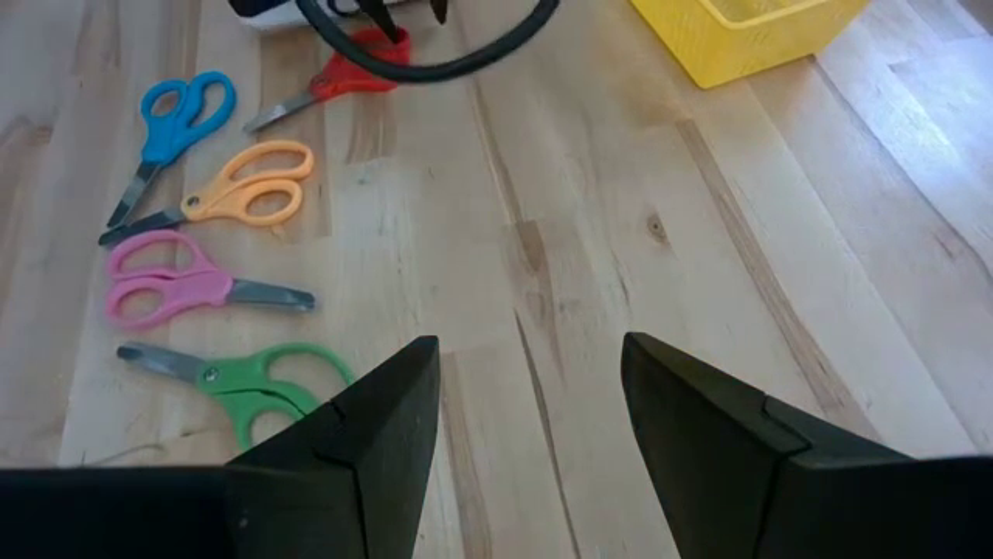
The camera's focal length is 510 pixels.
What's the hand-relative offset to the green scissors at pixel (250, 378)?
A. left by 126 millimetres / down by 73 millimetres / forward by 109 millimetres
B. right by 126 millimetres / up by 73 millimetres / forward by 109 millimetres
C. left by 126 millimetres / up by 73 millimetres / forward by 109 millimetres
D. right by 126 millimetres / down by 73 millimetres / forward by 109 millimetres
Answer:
A.
